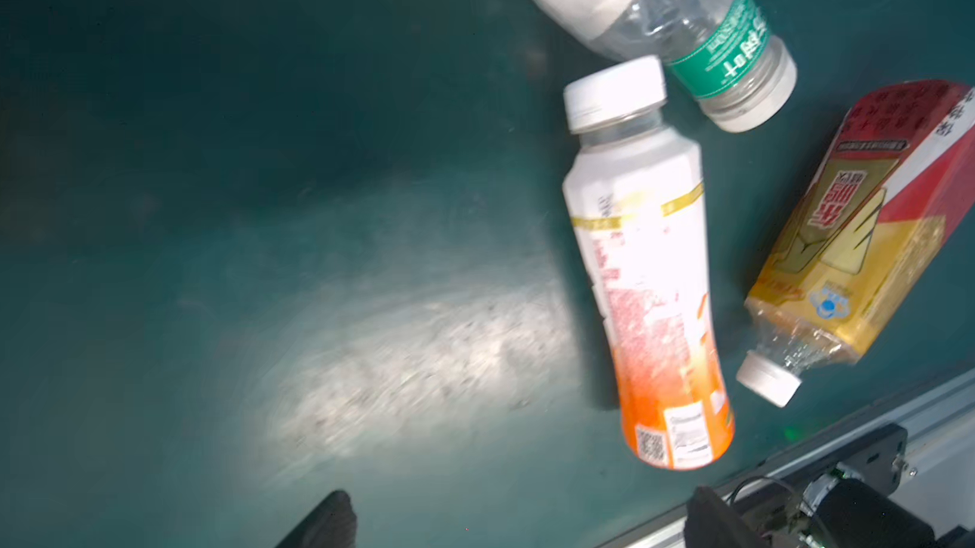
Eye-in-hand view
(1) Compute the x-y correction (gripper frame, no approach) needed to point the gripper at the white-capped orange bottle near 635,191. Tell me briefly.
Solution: Go 0.049 m to the right and 0.040 m up.
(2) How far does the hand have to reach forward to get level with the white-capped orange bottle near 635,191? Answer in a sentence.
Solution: Counting only the direction the gripper points, the white-capped orange bottle near 635,191 is ahead of the jaw tips by 0.095 m.
